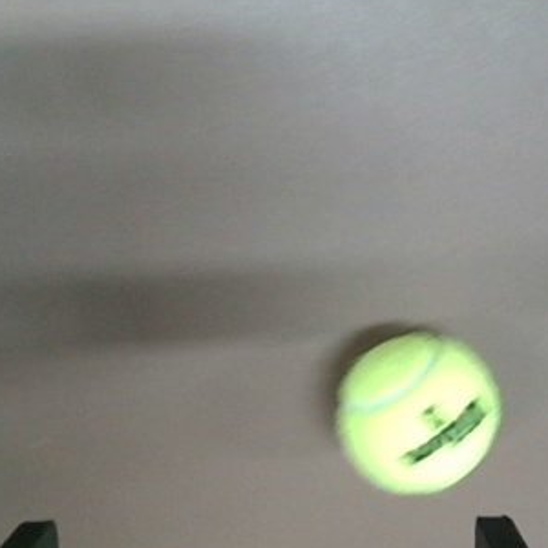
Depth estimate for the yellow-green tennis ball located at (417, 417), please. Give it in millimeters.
Approximately 286 millimeters.
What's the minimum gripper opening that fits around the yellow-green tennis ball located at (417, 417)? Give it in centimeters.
7.1 centimeters
